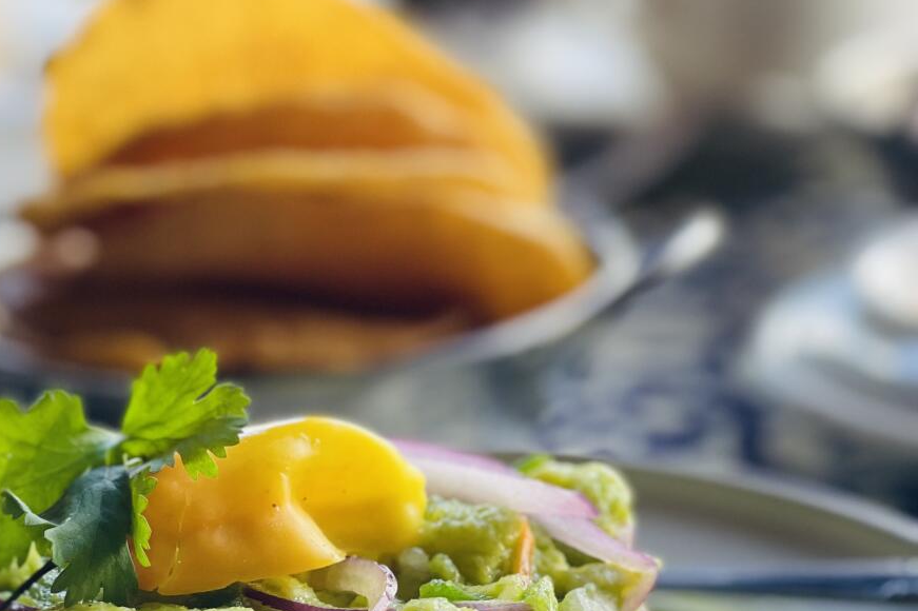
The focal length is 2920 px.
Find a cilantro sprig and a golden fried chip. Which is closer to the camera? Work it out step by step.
Cilantro sprig: at (97, 472), depth ≈ 39.2 cm
Golden fried chip: at (355, 250), depth ≈ 57.8 cm
Depths: 39.2 < 57.8
Answer: cilantro sprig
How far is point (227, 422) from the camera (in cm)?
39.1
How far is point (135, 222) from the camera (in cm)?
58.2
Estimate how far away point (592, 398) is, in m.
0.651
